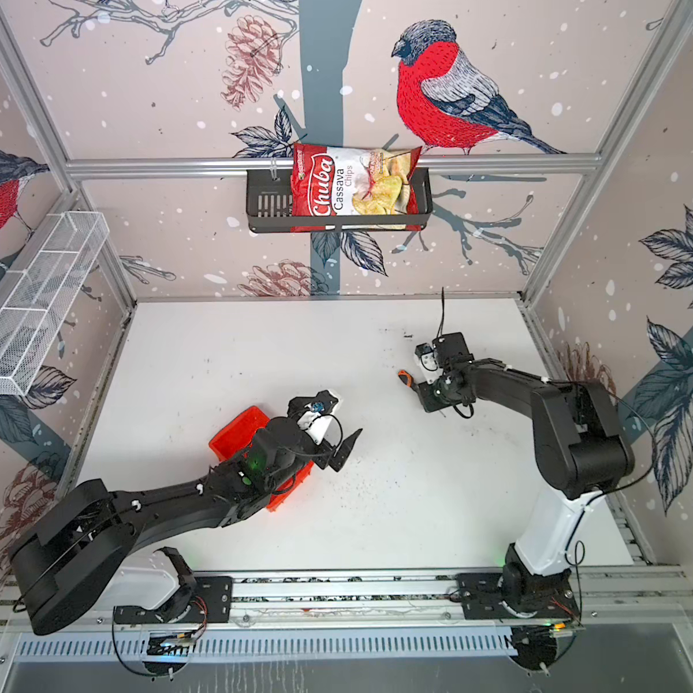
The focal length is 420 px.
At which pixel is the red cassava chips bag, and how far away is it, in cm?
(328, 181), 89.2 cm
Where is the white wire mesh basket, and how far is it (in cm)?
(4, 361), 70.7 cm
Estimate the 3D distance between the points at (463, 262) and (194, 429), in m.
0.855
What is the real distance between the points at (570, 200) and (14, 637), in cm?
146.0
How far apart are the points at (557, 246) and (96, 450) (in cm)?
125.6
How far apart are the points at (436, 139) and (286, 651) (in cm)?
104.7
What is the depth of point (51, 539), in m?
0.442
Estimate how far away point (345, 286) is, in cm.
124.1
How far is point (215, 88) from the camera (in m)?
0.852
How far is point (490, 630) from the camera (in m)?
0.723
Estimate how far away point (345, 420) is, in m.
0.980
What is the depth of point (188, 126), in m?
0.908
